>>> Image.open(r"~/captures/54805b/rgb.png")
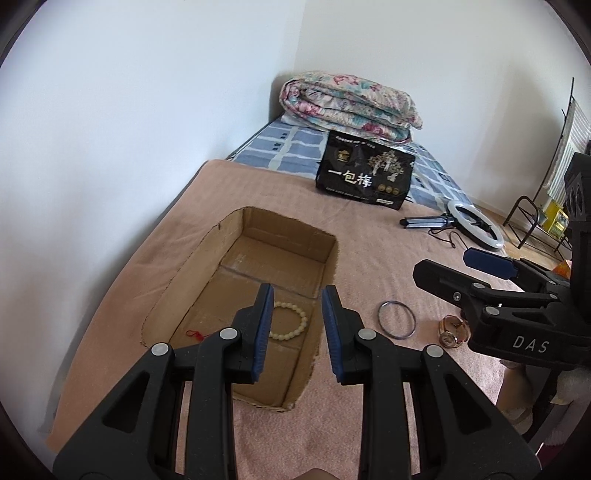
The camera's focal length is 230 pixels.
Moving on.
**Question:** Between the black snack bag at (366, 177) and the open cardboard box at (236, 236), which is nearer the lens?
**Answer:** the open cardboard box

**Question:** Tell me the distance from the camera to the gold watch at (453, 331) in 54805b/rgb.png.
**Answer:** roughly 0.30 m

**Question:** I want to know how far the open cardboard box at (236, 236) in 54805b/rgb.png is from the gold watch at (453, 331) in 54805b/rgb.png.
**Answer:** roughly 0.41 m

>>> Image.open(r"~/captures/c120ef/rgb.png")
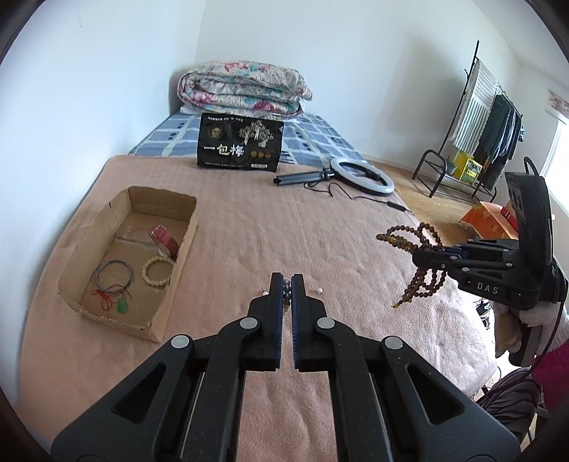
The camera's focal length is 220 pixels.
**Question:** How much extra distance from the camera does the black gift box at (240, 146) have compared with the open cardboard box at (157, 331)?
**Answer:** roughly 0.36 m

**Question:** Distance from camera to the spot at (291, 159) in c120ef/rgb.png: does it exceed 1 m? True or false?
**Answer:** false

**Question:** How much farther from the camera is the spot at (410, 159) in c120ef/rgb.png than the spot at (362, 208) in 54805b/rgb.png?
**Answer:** 1.49 m

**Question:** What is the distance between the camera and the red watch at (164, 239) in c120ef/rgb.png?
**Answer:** roughly 0.29 m

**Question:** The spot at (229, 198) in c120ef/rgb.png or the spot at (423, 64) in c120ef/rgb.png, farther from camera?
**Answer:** the spot at (423, 64) in c120ef/rgb.png

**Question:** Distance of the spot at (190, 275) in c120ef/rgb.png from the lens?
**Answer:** roughly 0.32 m

